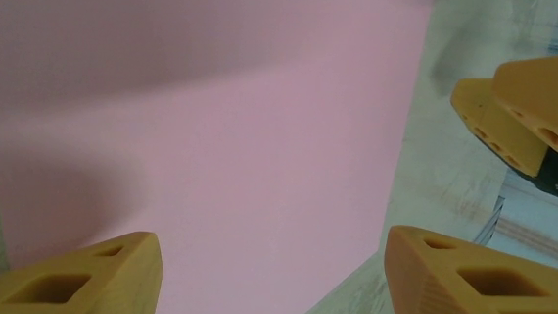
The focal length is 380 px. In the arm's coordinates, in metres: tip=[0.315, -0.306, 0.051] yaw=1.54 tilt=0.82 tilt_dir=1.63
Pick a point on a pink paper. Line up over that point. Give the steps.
Pink paper: pixel (195, 42)
Where the gripper would land: (188, 189)
Error right in the image ≈ 0.006 m
Error up in the image ≈ 0.043 m
Image right, in the arm's axes = (cos(yaw), sin(yaw)) = (cos(1.54), sin(1.54)) = (0.031, 1.000)
Image up, in the arm's axes = (-sin(yaw), cos(yaw)) = (-1.000, 0.031)
Move = error right × image right + error up × image up = 0.006 × (0.031, 1.000) + 0.043 × (-1.000, 0.031) = (-0.043, 0.007) m
Target = tip + move = (0.315, -0.306) + (-0.043, 0.007) = (0.272, -0.299) m
Distance to move = √((-0.043)² + 0.007²) = 0.044 m
Already lined up (within 0.02 m)? 0.044 ≥ 0.02, so no
